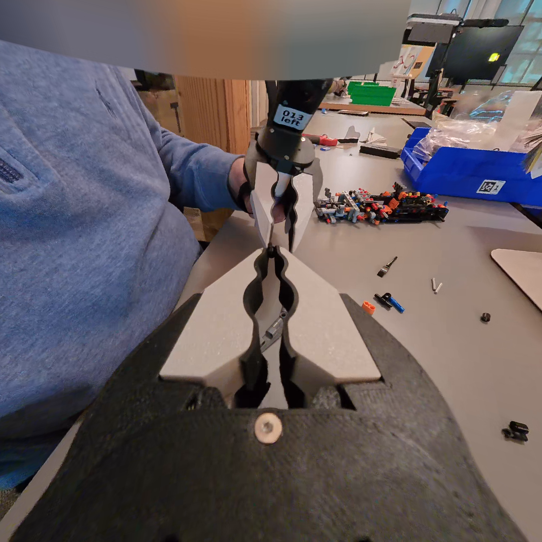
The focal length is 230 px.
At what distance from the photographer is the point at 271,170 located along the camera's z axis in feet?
0.84

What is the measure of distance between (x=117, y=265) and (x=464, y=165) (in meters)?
0.65

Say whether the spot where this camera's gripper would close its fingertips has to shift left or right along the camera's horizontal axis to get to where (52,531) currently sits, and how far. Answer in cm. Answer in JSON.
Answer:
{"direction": "left", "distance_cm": 3.6}

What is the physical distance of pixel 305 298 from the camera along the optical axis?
92 mm

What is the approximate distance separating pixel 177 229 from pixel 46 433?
0.23m

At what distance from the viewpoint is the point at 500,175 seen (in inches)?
18.77

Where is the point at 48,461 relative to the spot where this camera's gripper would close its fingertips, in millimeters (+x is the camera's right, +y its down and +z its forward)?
(-161, 152, 11)

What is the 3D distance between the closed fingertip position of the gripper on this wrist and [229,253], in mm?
209

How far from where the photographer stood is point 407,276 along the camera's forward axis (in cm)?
32.3

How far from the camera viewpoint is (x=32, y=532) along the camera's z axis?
39 millimetres

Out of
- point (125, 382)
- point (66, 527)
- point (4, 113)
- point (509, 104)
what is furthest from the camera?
point (509, 104)

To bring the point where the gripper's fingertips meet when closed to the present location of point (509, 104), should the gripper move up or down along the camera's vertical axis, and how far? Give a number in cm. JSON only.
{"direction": "up", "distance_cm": 29.3}

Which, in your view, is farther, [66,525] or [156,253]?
[156,253]

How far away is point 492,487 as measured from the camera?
0.523ft

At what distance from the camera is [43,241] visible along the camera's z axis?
156mm

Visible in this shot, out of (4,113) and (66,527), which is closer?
(66,527)

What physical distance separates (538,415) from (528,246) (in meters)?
0.33

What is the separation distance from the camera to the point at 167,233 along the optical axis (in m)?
0.28

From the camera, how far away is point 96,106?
201 millimetres

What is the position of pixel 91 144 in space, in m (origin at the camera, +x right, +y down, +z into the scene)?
(-0.152, -0.107, 0.192)

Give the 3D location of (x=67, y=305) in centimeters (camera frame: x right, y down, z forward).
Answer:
(-14.6, 2.5, 16.3)

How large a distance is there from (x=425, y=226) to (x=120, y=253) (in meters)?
0.49

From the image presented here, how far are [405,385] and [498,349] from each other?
10.82 inches

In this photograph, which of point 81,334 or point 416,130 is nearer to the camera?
point 81,334

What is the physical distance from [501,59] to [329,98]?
5.73 m

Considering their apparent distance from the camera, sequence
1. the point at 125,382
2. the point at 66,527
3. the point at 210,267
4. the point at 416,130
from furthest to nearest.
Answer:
1. the point at 416,130
2. the point at 210,267
3. the point at 125,382
4. the point at 66,527

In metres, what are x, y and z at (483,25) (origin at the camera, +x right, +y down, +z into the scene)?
(4.054, -4.690, 4.340)
